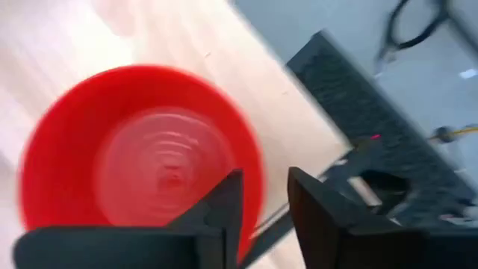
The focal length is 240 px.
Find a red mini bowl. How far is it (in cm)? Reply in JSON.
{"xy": [143, 137], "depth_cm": 14.8}
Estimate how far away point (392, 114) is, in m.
0.601
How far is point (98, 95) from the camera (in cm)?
11.9
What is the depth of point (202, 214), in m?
0.063
